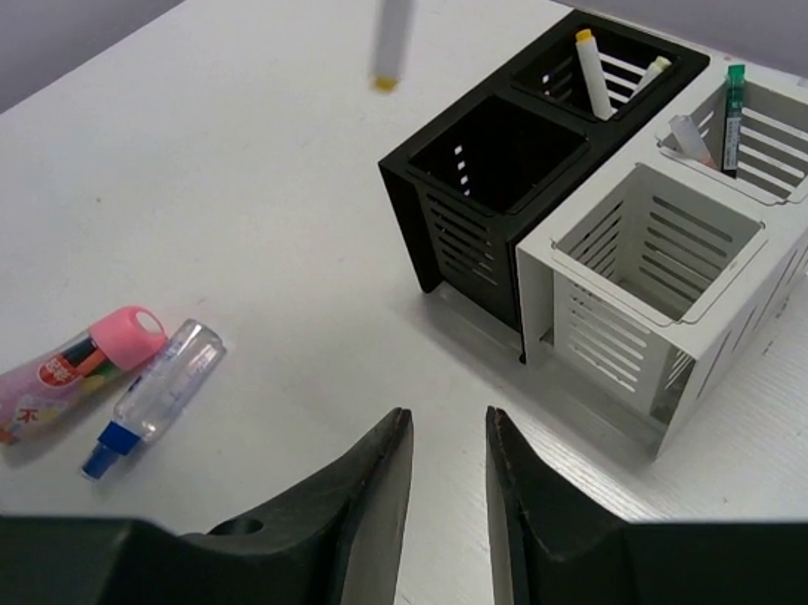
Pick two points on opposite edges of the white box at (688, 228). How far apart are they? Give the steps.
True size ≈ 20.7 cm
Edges: (573, 367), (804, 90)
Size in the image = √((804 - 573)² + (367 - 90)²) = 361 px
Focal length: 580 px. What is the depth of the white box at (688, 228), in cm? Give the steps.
Depth = focal length · true size / size in the image = 580 · 20.7 / 361 = 33.3 cm
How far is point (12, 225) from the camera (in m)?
0.568
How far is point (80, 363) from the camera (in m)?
0.420
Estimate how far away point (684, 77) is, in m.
0.349
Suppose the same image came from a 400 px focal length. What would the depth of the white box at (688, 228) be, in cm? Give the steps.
Depth = focal length · true size / size in the image = 400 · 20.7 / 361 = 22.9 cm
